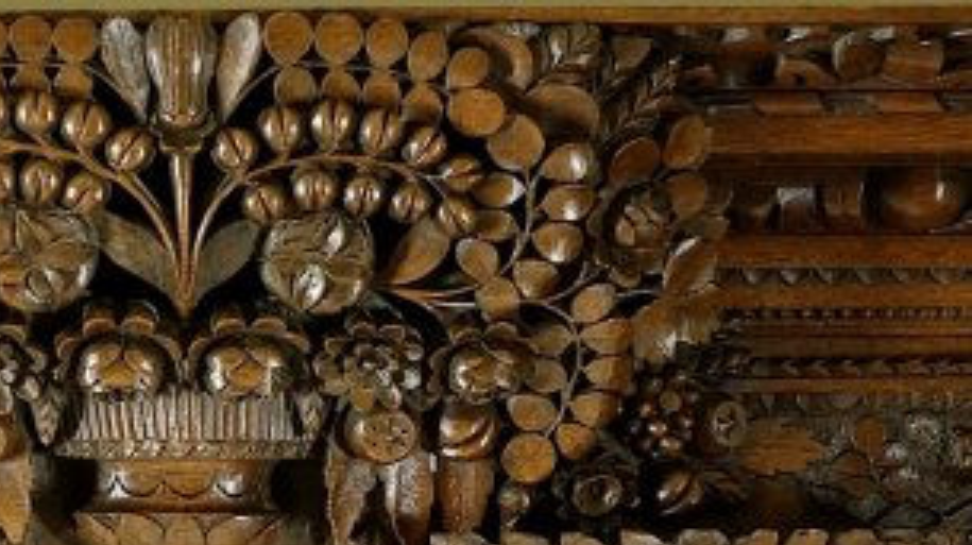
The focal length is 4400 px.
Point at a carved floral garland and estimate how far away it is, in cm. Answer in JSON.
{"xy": [170, 196], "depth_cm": 242.8}
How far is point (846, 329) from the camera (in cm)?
255.4
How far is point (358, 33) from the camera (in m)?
2.392
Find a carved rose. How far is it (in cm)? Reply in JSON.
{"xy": [36, 256], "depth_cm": 240.5}
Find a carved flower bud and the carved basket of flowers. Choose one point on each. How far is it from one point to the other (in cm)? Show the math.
Carved flower bud: at (183, 68), depth ≈ 238.4 cm
Carved basket of flowers: at (183, 460), depth ≈ 248.0 cm
Difference in the image plane ≈ 21.2 cm
Depth difference = 248.0 − 238.4 = 9.6 cm
Total distance = √(difference in the image plane² + depth difference²) = √(21.2² + 9.6²) = 23.3 cm
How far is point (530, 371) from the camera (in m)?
2.444
